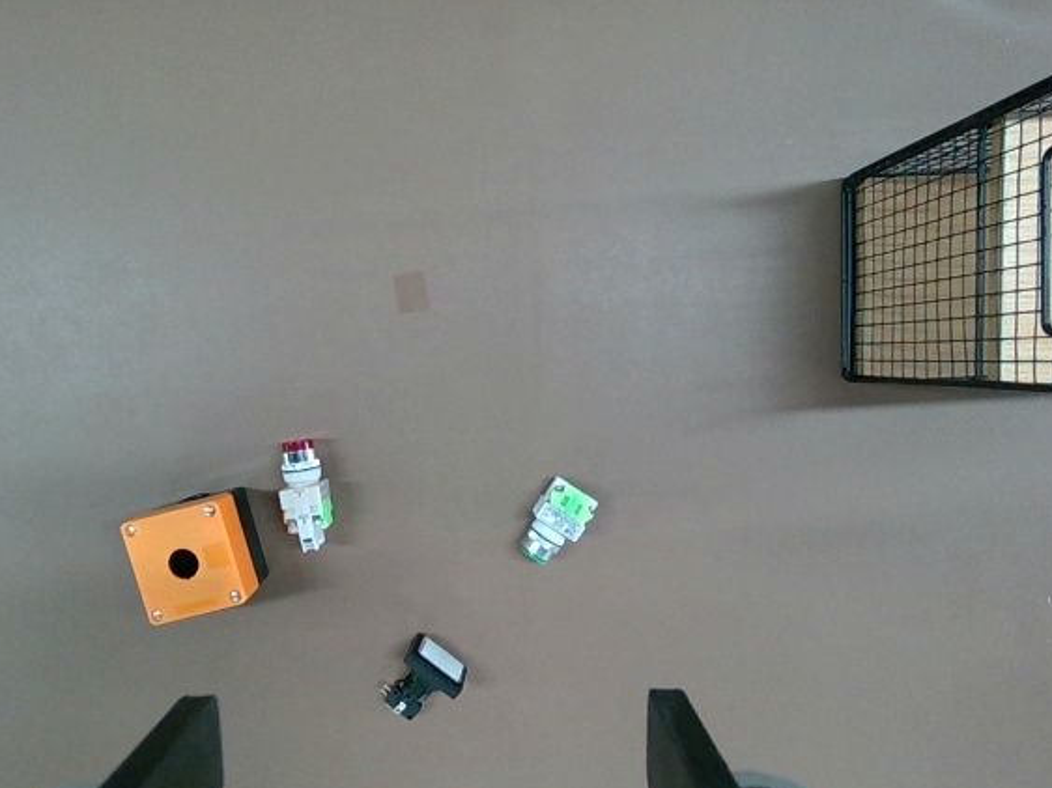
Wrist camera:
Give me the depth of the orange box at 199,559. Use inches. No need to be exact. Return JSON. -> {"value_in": 20}
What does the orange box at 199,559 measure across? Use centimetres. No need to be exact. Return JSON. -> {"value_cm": 9}
